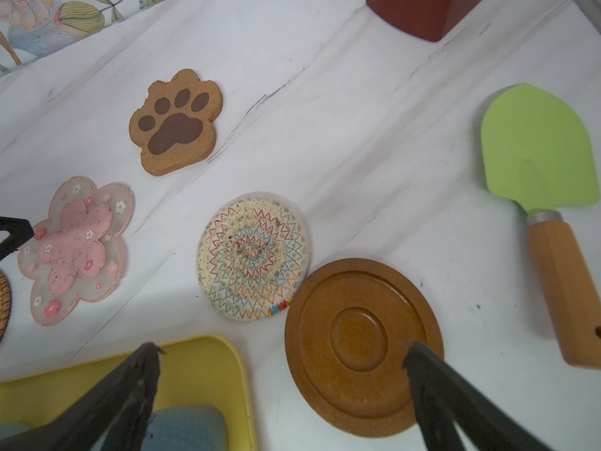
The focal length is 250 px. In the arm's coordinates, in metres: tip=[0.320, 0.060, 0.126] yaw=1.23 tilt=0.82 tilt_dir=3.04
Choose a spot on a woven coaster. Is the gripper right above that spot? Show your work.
Woven coaster: pixel (252, 252)
Spot straight below the gripper: (311, 330)
Gap right in the picture ≈ -0.048 m
Gap up in the picture ≈ 0.058 m
Picture right, in the arm's axes = (cos(yaw), sin(yaw)) = (cos(1.23), sin(1.23)) = (0.334, 0.942)
Picture up, in the arm's axes = (-sin(yaw), cos(yaw)) = (-0.942, 0.334)
Move = gap right × picture right + gap up × picture up = -0.048 × (0.334, 0.942) + 0.058 × (-0.942, 0.334) = (-0.071, -0.026) m
Goal = tip + move = (0.320, 0.060) + (-0.071, -0.026) = (0.249, 0.034) m
Length of the move = √((-0.071)² + (-0.026)²) = 0.076 m
Lined up (within 0.02 m)? 0.076 ≥ 0.02, so no
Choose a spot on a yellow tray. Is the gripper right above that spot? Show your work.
Yellow tray: pixel (203, 376)
Spot straight below the gripper: (311, 330)
Gap right in the picture ≈ -0.092 m
Gap up in the picture ≈ -0.035 m
Picture right, in the arm's axes = (cos(yaw), sin(yaw)) = (cos(1.23), sin(1.23)) = (0.334, 0.942)
Picture up, in the arm's axes = (-sin(yaw), cos(yaw)) = (-0.942, 0.334)
Move = gap right × picture right + gap up × picture up = -0.092 × (0.334, 0.942) + (-0.035) × (-0.942, 0.334) = (0.002, -0.098) m
Goal = tip + move = (0.320, 0.060) + (0.002, -0.098) = (0.322, -0.038) m
Length of the move = √(0.002² + (-0.098)²) = 0.098 m
Lined up (within 0.02 m)? 0.098 ≥ 0.02, so no
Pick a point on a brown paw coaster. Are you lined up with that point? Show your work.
Brown paw coaster: pixel (172, 130)
Spot straight below the gripper: (311, 330)
Gap right in the picture ≈ -0.145 m
Gap up in the picture ≈ 0.191 m
Picture right, in the arm's axes = (cos(yaw), sin(yaw)) = (cos(1.23), sin(1.23)) = (0.334, 0.942)
Picture up, in the arm's axes = (-sin(yaw), cos(yaw)) = (-0.942, 0.334)
Move = gap right × picture right + gap up × picture up = -0.145 × (0.334, 0.942) + 0.191 × (-0.942, 0.334) = (-0.228, -0.073) m
Goal = tip + move = (0.320, 0.060) + (-0.228, -0.073) = (0.092, -0.013) m
Length of the move = √((-0.228)² + (-0.073)²) = 0.239 m
Lined up (within 0.02 m)? 0.239 ≥ 0.02, so no
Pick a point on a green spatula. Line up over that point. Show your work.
Green spatula: pixel (535, 138)
Spot straight below the gripper: (311, 330)
Gap right in the picture ≈ 0.180 m
Gap up in the picture ≈ 0.129 m
Picture right, in the arm's axes = (cos(yaw), sin(yaw)) = (cos(1.23), sin(1.23)) = (0.334, 0.942)
Picture up, in the arm's axes = (-sin(yaw), cos(yaw)) = (-0.942, 0.334)
Move = gap right × picture right + gap up × picture up = 0.180 × (0.334, 0.942) + 0.129 × (-0.942, 0.334) = (-0.061, 0.213) m
Goal = tip + move = (0.320, 0.060) + (-0.061, 0.213) = (0.259, 0.273) m
Length of the move = √((-0.061)² + 0.213²) = 0.222 m
Lined up to begin with (within 0.02 m)? 0.222 ≥ 0.02, so no
